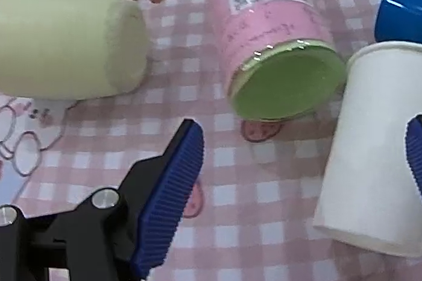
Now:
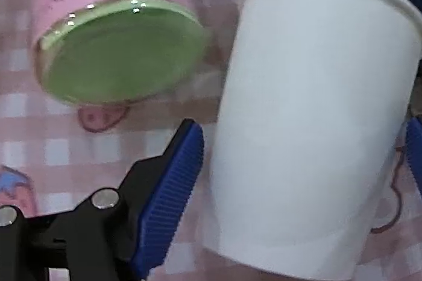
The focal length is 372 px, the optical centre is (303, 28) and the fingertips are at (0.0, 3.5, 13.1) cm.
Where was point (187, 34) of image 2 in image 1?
[335, 66]
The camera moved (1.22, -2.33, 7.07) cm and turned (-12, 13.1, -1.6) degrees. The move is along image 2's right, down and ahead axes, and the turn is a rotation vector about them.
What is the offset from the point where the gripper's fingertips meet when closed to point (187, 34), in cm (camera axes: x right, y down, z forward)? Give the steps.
Match in image 1: (335, 66)
Lens distortion: too large to triangulate
Depth ≈ 12.4 cm
Right of the camera = (x − centre x) × depth ÷ focal length = (187 − 303) × 12.4 ÷ 372 = -3.9 cm
Down from the camera = (y − centre y) × depth ÷ focal length = (34 − 28) × 12.4 ÷ 372 = 0.2 cm
Offset = (right, down, depth) − fingertips = (-3.9, 0.2, 12.4) − (0.0, 3.5, 13.1) = (-3.9, -3.3, -0.7) cm
Would the fingertips close on that exact spot? no
